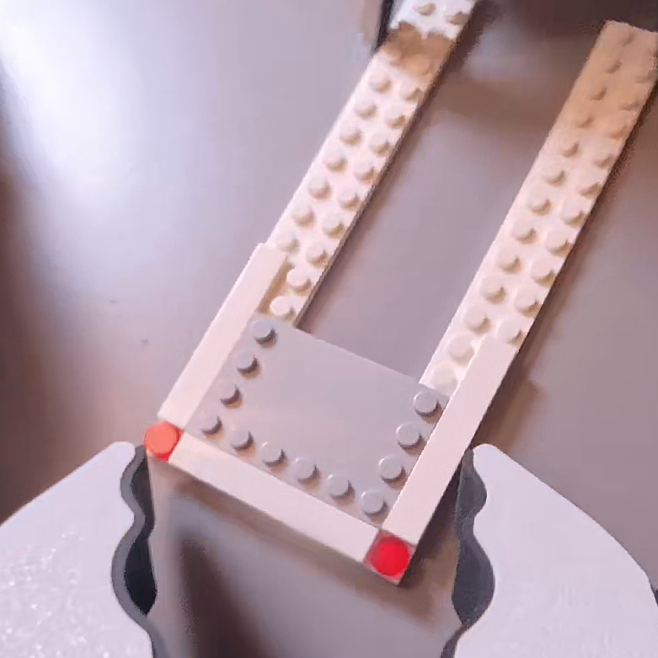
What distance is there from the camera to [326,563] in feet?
0.45

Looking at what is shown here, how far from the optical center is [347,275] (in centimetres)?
16.9

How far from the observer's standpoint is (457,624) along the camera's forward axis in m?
0.13

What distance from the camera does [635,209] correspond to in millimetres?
169

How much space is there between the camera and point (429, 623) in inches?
5.09

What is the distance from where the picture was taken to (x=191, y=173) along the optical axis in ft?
0.61

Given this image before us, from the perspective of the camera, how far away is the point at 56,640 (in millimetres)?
74

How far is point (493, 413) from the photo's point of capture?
5.90 inches
